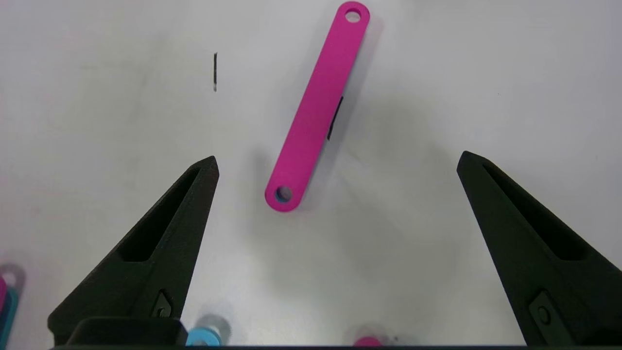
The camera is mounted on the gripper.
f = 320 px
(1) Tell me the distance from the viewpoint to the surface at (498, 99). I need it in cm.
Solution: 18.8 cm
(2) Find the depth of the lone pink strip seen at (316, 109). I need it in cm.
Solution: 17.3 cm
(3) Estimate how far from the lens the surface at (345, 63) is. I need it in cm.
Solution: 17.8 cm
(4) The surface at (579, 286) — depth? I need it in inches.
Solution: 2.7 in
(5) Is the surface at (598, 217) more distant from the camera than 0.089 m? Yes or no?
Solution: yes
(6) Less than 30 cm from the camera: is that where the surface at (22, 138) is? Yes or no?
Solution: yes
